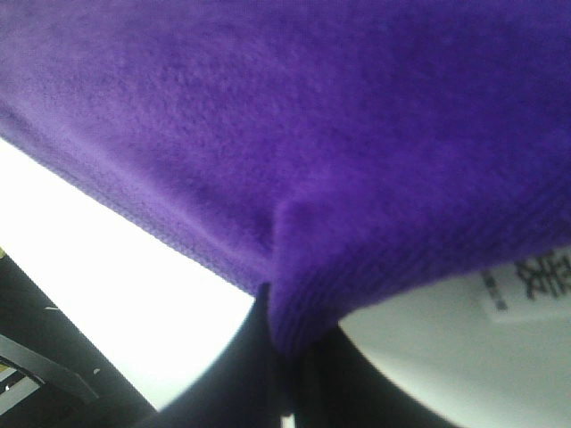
### Estimate how far from the lens pixel <515, 317> is.
Around 10.1 centimetres.

### how far apart pixel <424, 353> and pixel <465, 300>
approx 2.2 centimetres

### Can you measure pixel <208, 401> to pixel <326, 390>?
The distance is about 1.8 centimetres.

### How much distance separates the camera from pixel <416, 335>?
It's about 11.9 centimetres away.

### How far off is pixel <424, 353> from whoever took this picture?
Pixel <424, 353> sits about 12.0 centimetres away.

### Is it pixel <208, 401> or pixel <155, 283> that's farther from the camera?
Pixel <155, 283> lies farther out.

### How much distance lies between pixel <155, 283> and pixel <515, 317>, point to point?
Roughly 15.6 centimetres.

